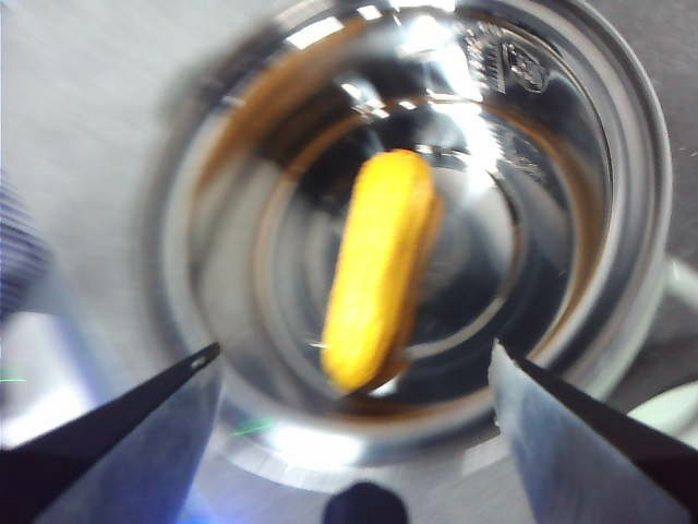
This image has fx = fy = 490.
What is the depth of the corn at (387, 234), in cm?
25.2
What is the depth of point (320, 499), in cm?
31.3
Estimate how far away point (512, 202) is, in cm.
30.2
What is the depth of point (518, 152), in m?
0.285
